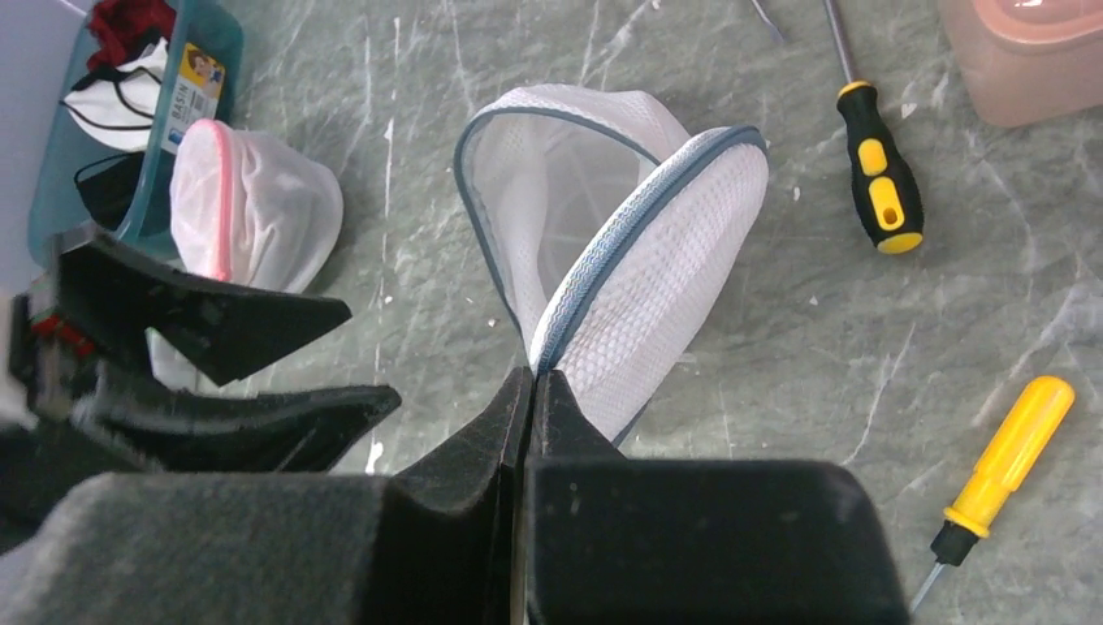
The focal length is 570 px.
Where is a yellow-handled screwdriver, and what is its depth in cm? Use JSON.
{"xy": [1047, 397], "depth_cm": 25.7}
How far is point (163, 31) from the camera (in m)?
0.669
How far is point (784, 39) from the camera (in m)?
0.364
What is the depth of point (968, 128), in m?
0.306
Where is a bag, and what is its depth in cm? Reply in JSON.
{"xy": [258, 205], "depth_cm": 44.2}
